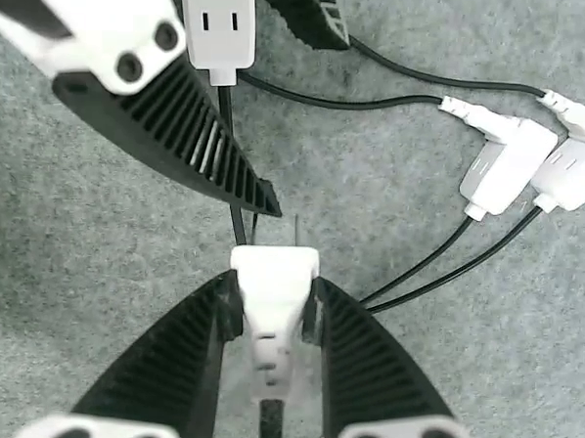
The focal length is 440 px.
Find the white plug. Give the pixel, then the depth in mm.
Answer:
(275, 267), 122 mm

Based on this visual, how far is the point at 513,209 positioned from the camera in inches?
10.15

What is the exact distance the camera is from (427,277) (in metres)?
0.271

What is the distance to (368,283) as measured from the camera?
26.7 cm

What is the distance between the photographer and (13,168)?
8.55 inches

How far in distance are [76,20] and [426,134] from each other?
196 millimetres

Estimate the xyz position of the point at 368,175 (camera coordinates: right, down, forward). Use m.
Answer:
(0.041, -0.024, 0.239)

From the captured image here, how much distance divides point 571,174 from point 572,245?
0.190 feet

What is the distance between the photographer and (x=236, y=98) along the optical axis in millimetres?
215

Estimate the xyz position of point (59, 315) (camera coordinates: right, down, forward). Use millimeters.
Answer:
(-132, 54, 252)

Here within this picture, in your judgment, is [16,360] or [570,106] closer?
[570,106]

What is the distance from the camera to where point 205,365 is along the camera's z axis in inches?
3.68

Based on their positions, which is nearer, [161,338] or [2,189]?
[161,338]

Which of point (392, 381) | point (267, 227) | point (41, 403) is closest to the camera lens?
point (392, 381)

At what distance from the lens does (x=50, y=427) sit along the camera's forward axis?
7.1 centimetres

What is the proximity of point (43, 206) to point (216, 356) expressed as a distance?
0.169 metres

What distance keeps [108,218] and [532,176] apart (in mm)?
232

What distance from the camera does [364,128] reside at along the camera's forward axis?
22.8 cm
